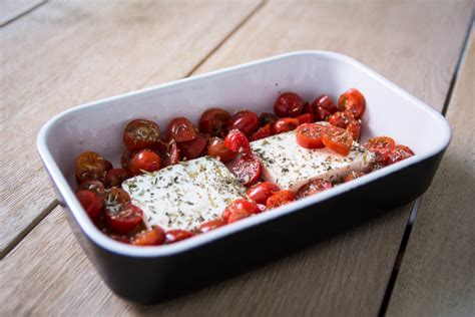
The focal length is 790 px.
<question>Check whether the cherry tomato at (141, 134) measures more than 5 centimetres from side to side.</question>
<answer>No</answer>
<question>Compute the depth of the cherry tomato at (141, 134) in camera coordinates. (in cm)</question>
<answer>It's roughly 63.2 centimetres from the lens.</answer>
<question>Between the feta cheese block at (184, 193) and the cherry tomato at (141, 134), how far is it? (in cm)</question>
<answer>Looks like 7.0 centimetres.</answer>
